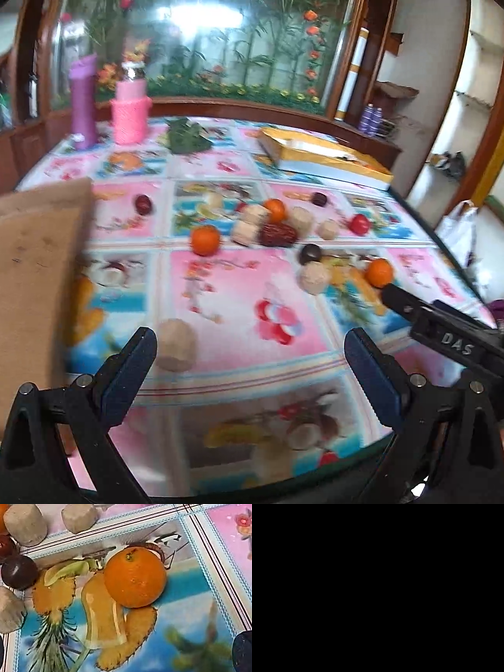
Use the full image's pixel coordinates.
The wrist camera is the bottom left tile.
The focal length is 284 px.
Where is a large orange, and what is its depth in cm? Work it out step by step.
Pixel: (134, 578)
Opposite edges: (132, 543), (138, 608)
Span in pixels = sqrt((138 - 132)**2 + (608 - 543)**2) = 65 px
Actual span ~ 3.7 cm
Distance = focal length * actual span / span in pixels = 284 * 3.7 / 65 = 16.2 cm
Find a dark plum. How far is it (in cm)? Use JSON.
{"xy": [19, 572], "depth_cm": 19.0}
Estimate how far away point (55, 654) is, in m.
0.155
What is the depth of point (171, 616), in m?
0.156
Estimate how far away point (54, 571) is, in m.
0.205
